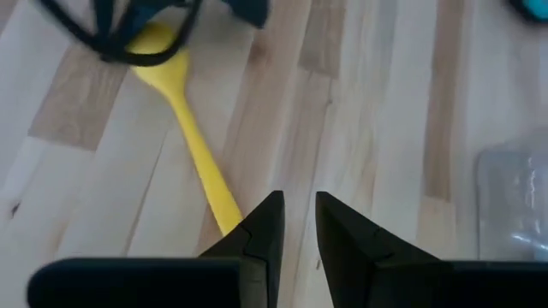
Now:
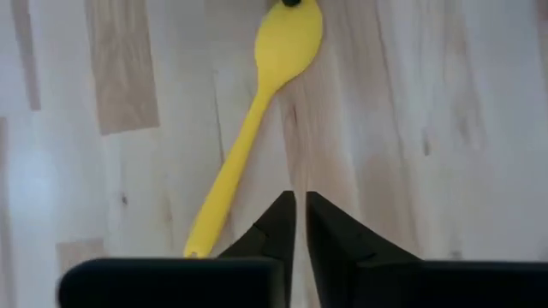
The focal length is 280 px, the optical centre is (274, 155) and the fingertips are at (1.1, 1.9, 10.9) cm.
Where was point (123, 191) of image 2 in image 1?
[20, 199]
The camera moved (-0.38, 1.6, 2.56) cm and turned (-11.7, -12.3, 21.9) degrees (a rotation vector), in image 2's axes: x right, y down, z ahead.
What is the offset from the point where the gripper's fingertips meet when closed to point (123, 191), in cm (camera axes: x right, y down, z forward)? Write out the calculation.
Same point in image 1: (20, 199)
Lens distortion: small, but the shift is too small to rely on once the turn is undone
Depth by eye ≈ 20.1 cm
Right of the camera = (x − centre x) × depth / focal length = (123 − 274) × 20.1 / 280 = -10.8 cm
Down from the camera = (y − centre y) × depth / focal length = (191 − 155) × 20.1 / 280 = 2.6 cm
From the fingertips = (right, down, depth) − fingertips = (-10.8, 2.6, 20.1) − (1.1, 1.9, 10.9) = (-11.9, 0.7, 9.2) cm
Would the fingertips close on that exact spot? no
